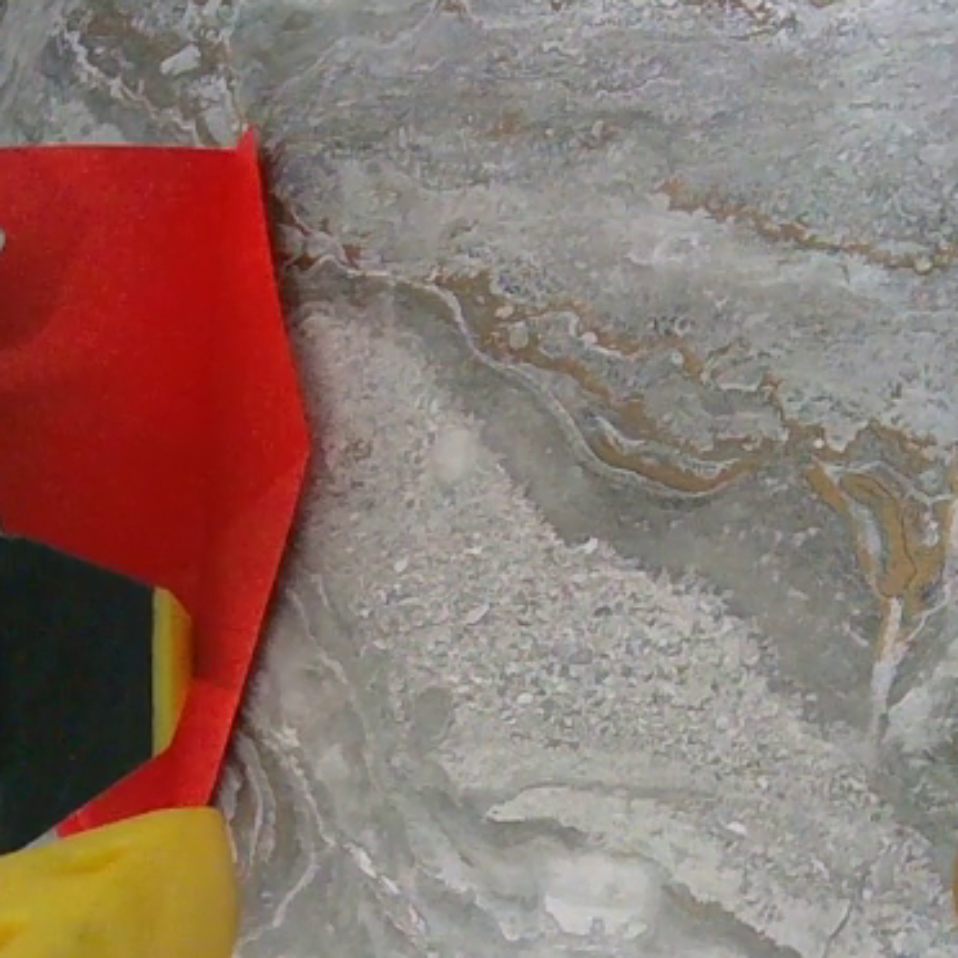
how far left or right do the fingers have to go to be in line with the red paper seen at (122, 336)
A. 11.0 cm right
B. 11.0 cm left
B
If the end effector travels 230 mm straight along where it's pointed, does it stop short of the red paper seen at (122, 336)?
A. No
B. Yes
A
